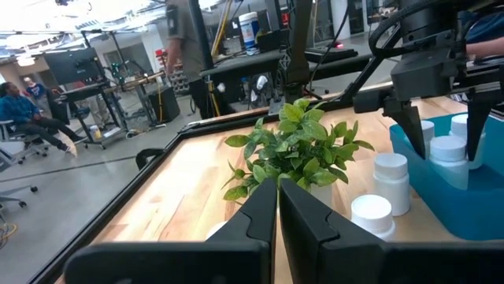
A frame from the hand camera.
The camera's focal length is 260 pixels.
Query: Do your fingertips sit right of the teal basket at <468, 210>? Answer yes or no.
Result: No.
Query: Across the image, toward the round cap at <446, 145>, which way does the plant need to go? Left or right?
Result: right
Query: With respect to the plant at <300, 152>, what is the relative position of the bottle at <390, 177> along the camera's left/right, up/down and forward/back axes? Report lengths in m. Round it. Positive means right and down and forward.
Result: [0.11, 0.03, 0.03]
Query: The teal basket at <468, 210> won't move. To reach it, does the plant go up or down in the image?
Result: down
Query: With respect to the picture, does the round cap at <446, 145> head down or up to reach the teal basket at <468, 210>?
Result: down
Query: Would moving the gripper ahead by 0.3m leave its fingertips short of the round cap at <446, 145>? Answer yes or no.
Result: No.
